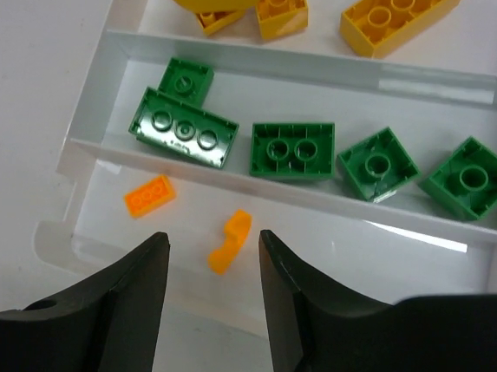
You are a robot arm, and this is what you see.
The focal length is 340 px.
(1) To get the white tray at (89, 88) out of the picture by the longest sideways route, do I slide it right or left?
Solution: Right
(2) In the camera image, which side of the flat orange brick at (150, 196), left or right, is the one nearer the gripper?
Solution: Right
